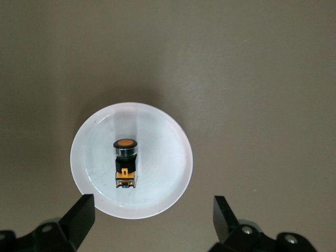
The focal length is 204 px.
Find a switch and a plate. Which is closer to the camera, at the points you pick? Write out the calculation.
Switch: pixel (125, 157), depth ≈ 28.5 cm
Plate: pixel (163, 157), depth ≈ 32.1 cm
Comparison: 28.5 < 32.1
Closer to the camera: switch
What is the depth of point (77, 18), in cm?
28.8
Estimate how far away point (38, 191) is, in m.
0.331
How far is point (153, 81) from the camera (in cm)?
30.6
